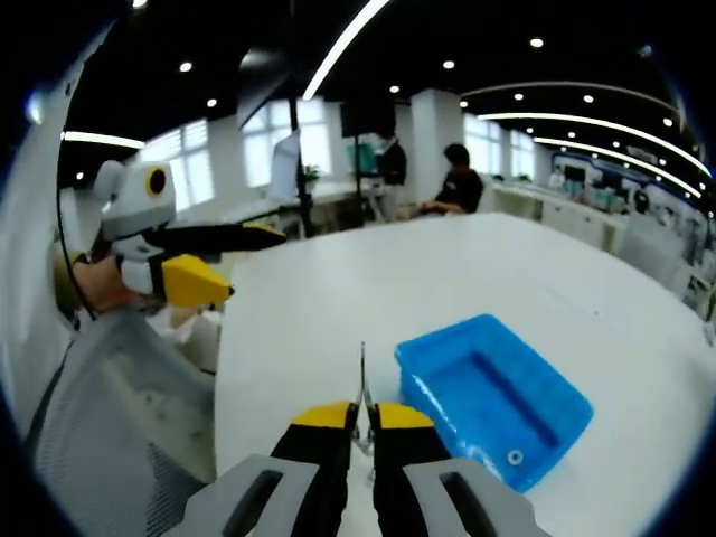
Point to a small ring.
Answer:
[514,457]

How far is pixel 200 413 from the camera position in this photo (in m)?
0.200

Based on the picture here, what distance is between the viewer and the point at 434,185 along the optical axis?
11.306 feet

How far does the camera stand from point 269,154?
3247mm

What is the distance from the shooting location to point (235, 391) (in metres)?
0.230

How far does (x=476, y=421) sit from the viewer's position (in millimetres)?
179

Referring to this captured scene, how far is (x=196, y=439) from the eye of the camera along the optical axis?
0.171 metres

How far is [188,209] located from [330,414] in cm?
439.0

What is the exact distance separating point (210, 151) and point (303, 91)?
1836 mm

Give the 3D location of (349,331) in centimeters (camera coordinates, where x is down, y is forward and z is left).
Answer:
(6.3, 32.3, 1.6)

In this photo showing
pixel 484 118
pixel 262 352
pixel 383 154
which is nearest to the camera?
pixel 262 352

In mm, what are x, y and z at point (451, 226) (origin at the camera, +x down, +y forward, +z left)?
(-208, 771, -316)

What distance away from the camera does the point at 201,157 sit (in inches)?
111.10

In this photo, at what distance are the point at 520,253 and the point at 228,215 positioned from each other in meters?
0.946

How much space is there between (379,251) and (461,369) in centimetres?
39.8

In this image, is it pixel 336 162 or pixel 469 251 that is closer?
pixel 469 251

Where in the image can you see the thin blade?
[364, 386]

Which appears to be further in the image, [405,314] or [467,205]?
[467,205]

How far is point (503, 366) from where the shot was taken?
21.2 cm
